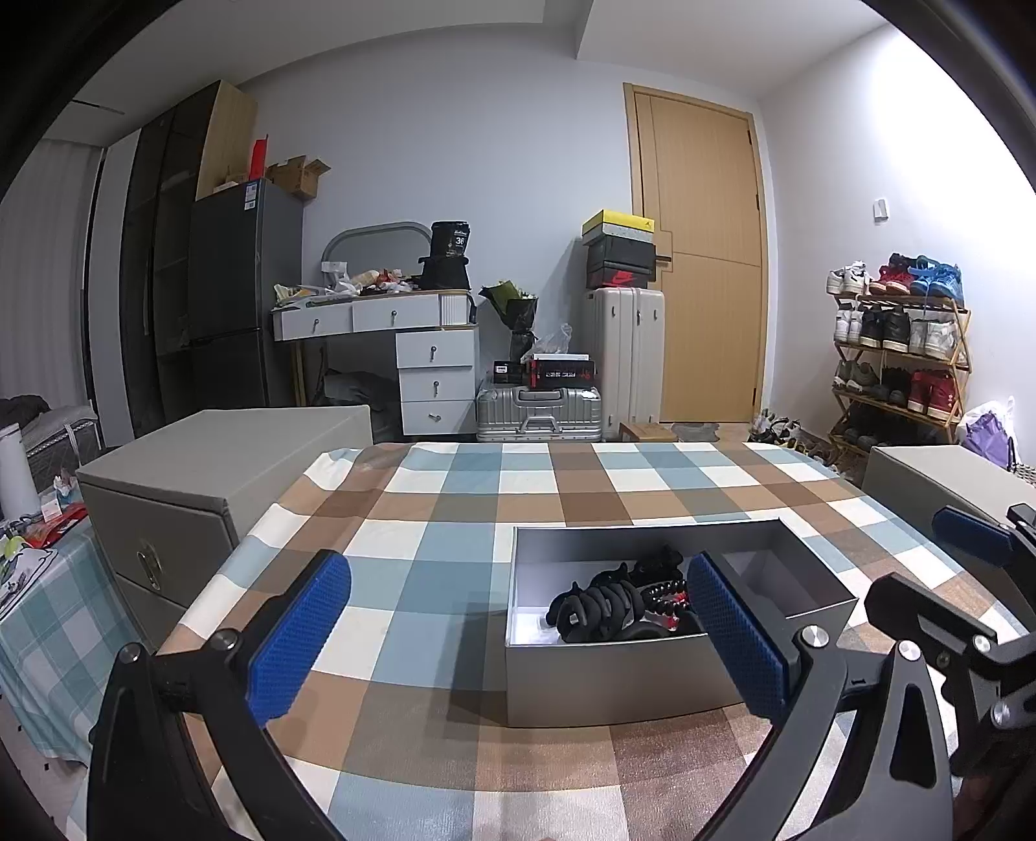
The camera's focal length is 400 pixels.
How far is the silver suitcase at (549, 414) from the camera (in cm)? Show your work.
Real size: about 45.8 cm
Opposite edges: (477, 413), (599, 416)
Size in pixels = sqrt((599 - 477)^2 + (416 - 413)^2) = 122 px
Distance from the camera = focal length * real size / size in pixels = 400 * 45.8 / 122 = 150.2 cm
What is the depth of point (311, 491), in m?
0.401
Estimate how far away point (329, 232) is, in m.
1.826
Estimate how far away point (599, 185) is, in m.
1.808
